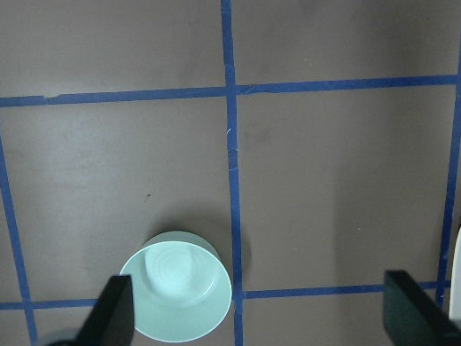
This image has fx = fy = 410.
1. How far must the arm move sideways so the gripper is aligned with the mint-green bowl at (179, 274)?
[A] 0.07 m to the left
[B] 0.07 m to the right
[A]
2. What is the forward (approach-axis) distance from the jaw tips to the mint-green bowl?
[A] 0.29 m
[B] 0.54 m
[A]
